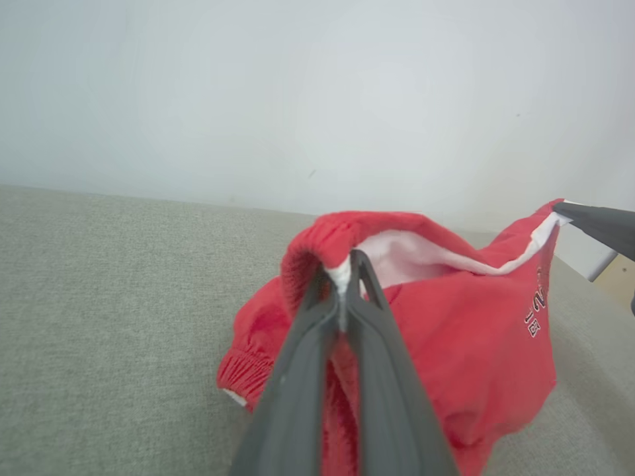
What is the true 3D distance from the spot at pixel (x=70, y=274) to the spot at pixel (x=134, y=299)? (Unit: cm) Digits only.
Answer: 4.7
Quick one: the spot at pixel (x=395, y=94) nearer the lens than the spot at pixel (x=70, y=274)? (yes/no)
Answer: no
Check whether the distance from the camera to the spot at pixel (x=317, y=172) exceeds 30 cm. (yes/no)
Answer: yes
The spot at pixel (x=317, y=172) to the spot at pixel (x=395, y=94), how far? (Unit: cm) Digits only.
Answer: 18.2
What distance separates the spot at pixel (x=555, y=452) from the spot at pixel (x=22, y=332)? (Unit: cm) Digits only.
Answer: 35.2
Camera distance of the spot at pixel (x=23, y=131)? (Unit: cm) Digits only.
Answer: 40.4
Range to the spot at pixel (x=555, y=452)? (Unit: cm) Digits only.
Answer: 20.8
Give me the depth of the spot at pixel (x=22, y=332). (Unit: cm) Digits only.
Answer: 17.3
